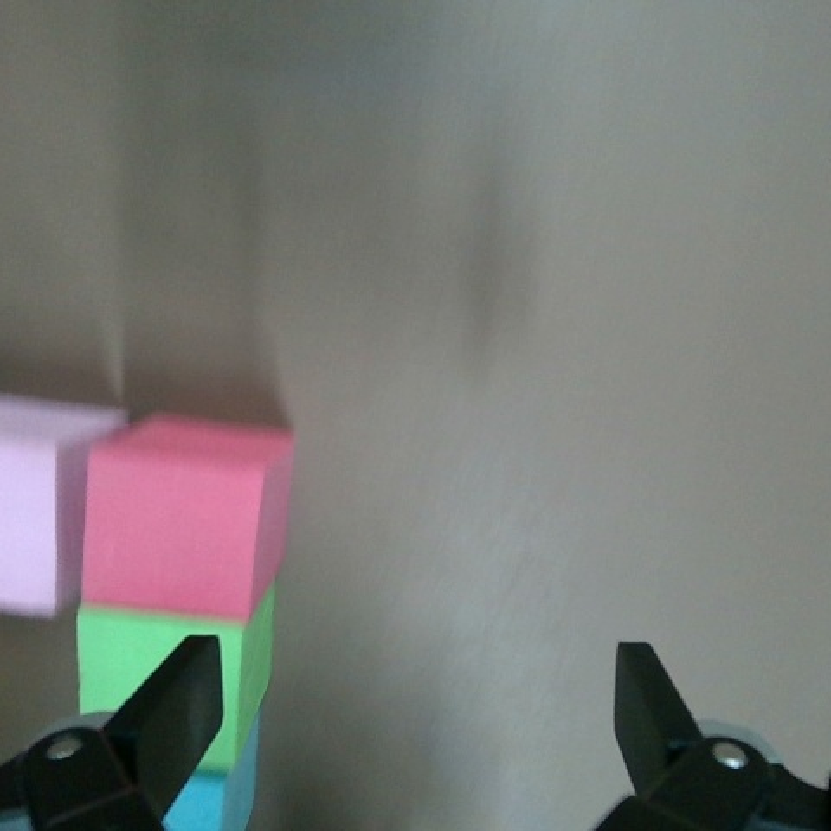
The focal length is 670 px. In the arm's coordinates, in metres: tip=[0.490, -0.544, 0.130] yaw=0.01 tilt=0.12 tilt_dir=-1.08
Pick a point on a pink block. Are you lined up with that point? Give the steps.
Pink block: pixel (186, 532)
Spot straight below the gripper: (422, 503)
Gap right in the picture ≈ -0.084 m
Gap up in the picture ≈ 0.011 m (as if seen from straight overhead; perspective puts the point's pixel below the landing spot)
Picture right, in the arm's axes = (cos(yaw), sin(yaw)) = (cos(0.01), sin(0.01)) = (1.000, 0.010)
Picture up, in the arm's axes = (-sin(yaw), cos(yaw)) = (-0.010, 1.000)
Move = gap right · picture right + gap up · picture up = -0.084 · (1.000, 0.010) + 0.011 · (-0.010, 1.000) = (-0.084, 0.010) m
Target = tip + move = (0.490, -0.544) + (-0.084, 0.010) = (0.406, -0.534) m
Distance to move = √((-0.084)² + 0.010²) = 0.085 m
Lined up (within 0.02 m)? 0.085 ≥ 0.02, so no
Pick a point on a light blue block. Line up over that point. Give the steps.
Light blue block: pixel (212, 804)
Spot straight below the gripper: (422, 503)
Gap right in the picture ≈ -0.085 m
Gap up in the picture ≈ -0.099 m
Picture right, in the arm's axes = (cos(yaw), sin(yaw)) = (cos(0.01), sin(0.01)) = (1.000, 0.010)
Picture up, in the arm's axes = (-sin(yaw), cos(yaw)) = (-0.010, 1.000)
Move = gap right · picture right + gap up · picture up = -0.085 · (1.000, 0.010) + (-0.099) · (-0.010, 1.000) = (-0.084, -0.100) m
Target = tip + move = (0.490, -0.544) + (-0.084, -0.100) = (0.406, -0.644) m
Distance to move = √((-0.084)² + (-0.100)²) = 0.131 m
Lined up already (within 0.02 m)? 0.131 ≥ 0.02, so no
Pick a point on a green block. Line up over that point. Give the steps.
Green block: pixel (123, 644)
Spot straight below the gripper: (422, 503)
Gap right in the picture ≈ -0.110 m
Gap up in the picture ≈ -0.031 m
Picture right, in the arm's axes = (cos(yaw), sin(yaw)) = (cos(0.01), sin(0.01)) = (1.000, 0.010)
Picture up, in the arm's axes = (-sin(yaw), cos(yaw)) = (-0.010, 1.000)
Move = gap right · picture right + gap up · picture up = -0.110 · (1.000, 0.010) + (-0.031) · (-0.010, 1.000) = (-0.110, -0.032) m
Target = tip + move = (0.490, -0.544) + (-0.110, -0.032) = (0.380, -0.576) m
Distance to move = √((-0.110)² + (-0.032)²) = 0.115 m
Lined up already (within 0.02 m)? 0.115 ≥ 0.02, so no
